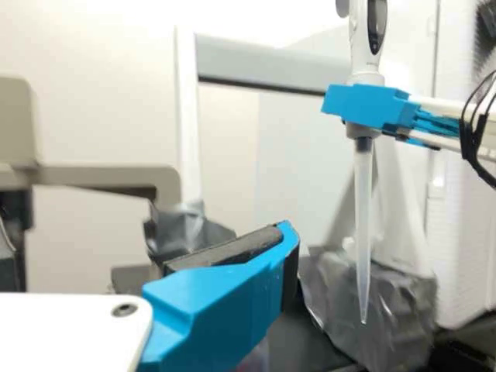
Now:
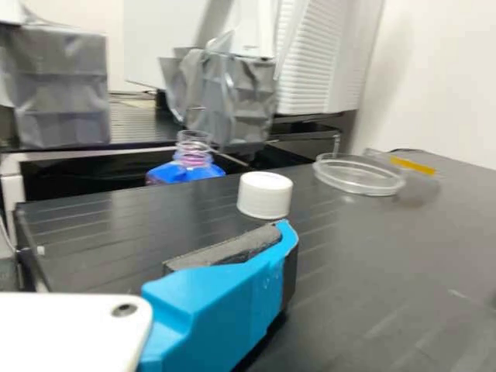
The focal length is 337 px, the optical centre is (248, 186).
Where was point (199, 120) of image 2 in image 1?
[347, 337]
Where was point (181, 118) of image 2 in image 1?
[321, 322]
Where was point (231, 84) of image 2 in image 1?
[388, 311]
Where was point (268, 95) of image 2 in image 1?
[427, 312]
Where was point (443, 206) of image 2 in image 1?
out of view
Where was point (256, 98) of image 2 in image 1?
[414, 319]
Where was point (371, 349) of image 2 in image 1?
out of view
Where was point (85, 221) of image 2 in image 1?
out of view
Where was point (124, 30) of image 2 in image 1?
[254, 216]
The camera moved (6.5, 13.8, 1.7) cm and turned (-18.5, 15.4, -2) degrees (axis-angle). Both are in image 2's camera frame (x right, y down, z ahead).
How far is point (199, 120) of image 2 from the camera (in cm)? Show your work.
Same point in image 1: (347, 337)
Lens distortion: small
With the camera's turn undone = (347, 337) rotated by (18.5, -15.4, 2) degrees = (246, 217)
Disparity in y = 217 - 120 = 97 px
Pixels from centre = 217 - 186 = 31 px
Depth = (focal length * move down - pixels from centre * move ahead) / disparity = (337 * 13.8 - 31 * 1.7) / 97 = (4650.6 - 52.7) / 97 = 4597.9 / 97 = 47.4 cm
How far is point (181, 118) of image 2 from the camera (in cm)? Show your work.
Same point in image 1: (321, 322)
Lens distortion: small
With the camera's turn undone = (321, 322) rotated by (18.5, -15.4, 2) degrees = (224, 205)
Disparity in y = 205 - 118 = 87 px
Pixels from centre = 205 - 186 = 19 px
Depth = (focal length * move down - pixels from centre * move ahead) / disparity = (337 * 13.8 - 19 * 1.7) / 87 = (4650.6 - 32.3) / 87 = 4618.3 / 87 = 53.1 cm
